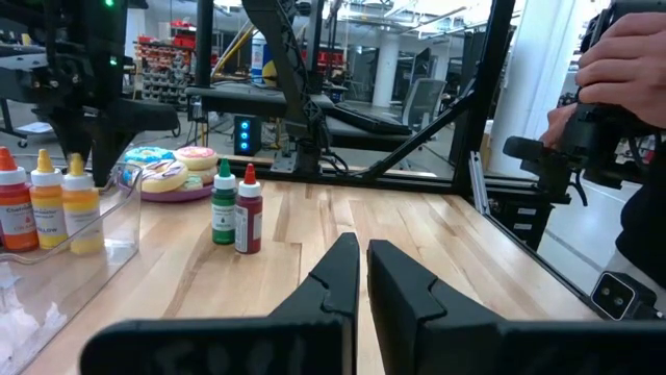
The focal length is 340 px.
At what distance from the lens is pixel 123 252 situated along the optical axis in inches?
16.07

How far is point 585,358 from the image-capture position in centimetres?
3.8

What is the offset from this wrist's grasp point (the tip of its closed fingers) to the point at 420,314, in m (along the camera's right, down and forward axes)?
(0.006, 0.004, -0.048)

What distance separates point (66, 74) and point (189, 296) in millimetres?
260

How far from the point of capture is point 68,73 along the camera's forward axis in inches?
13.22

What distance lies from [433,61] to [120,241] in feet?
15.379

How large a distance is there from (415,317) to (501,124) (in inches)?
165.64

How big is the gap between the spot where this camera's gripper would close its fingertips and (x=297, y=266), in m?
0.350

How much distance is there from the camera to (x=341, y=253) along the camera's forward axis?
89mm

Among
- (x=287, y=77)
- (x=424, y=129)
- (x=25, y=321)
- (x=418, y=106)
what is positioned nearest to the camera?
(x=25, y=321)

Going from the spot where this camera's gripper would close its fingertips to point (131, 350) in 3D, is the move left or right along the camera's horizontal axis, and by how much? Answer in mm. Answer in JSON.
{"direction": "left", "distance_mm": 32}

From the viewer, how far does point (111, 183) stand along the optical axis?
0.394 metres

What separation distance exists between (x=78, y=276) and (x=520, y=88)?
162.43 inches

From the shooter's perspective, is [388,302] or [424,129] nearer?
[388,302]

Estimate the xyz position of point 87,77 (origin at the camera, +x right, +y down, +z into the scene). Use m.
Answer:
(-0.254, -0.116, 0.342)

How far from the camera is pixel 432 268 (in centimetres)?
47.6

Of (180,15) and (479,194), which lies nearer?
(479,194)

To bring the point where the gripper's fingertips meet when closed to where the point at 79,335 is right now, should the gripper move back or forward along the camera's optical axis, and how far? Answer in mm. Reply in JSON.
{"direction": "forward", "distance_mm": 187}

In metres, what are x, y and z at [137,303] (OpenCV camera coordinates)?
(-0.204, 0.116, 0.344)

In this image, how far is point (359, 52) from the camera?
4.445 meters

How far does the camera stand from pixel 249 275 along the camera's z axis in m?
0.412

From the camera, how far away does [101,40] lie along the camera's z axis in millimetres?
345

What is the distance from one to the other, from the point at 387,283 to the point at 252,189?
36.8 cm

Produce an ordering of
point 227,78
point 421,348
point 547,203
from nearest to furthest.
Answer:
point 421,348, point 547,203, point 227,78

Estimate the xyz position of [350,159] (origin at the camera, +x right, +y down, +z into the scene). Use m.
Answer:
(0.045, -0.097, 1.065)

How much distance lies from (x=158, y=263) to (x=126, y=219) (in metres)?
0.065

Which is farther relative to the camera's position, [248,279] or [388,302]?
[248,279]
